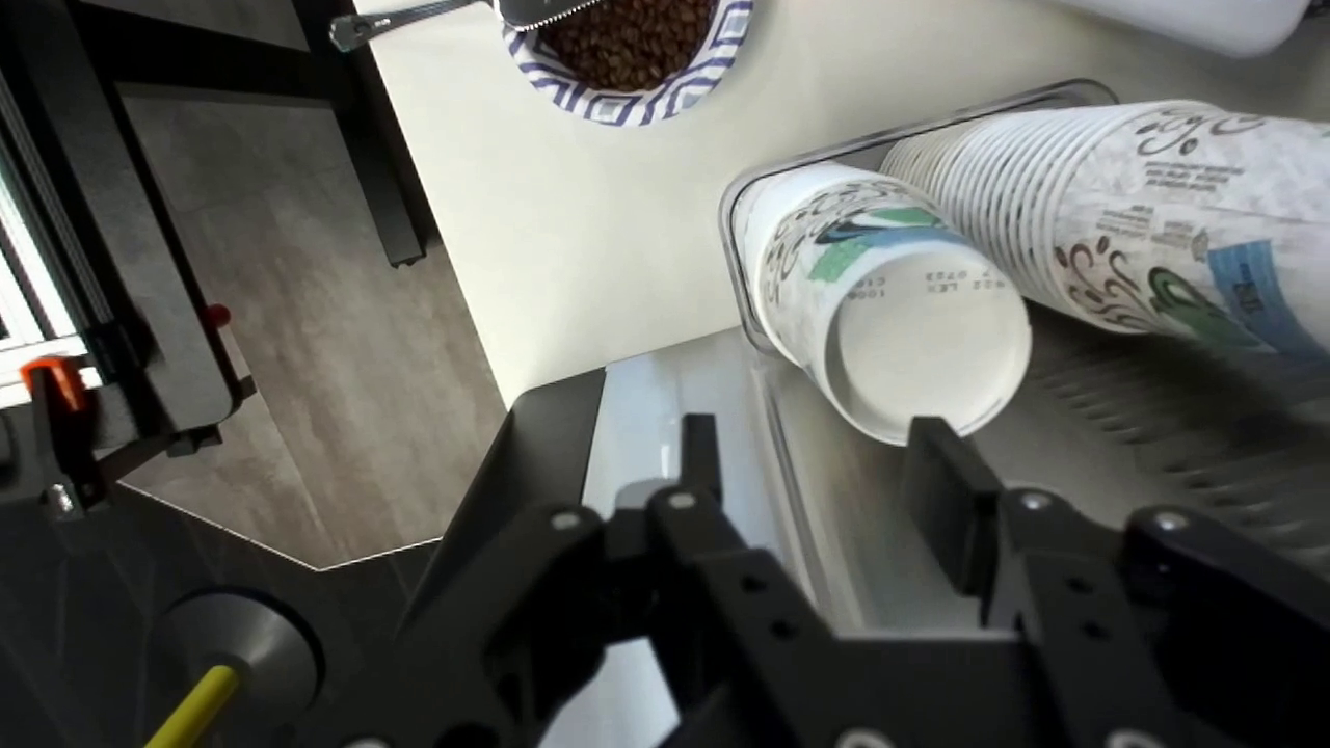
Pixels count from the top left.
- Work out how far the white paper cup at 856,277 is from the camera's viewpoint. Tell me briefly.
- About 24.2 centimetres.
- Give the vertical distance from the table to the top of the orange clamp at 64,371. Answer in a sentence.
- It reaches 4.8 centimetres.
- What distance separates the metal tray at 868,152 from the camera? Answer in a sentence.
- That's 49.0 centimetres.
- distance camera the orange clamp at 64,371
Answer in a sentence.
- I'd say 50.0 centimetres.
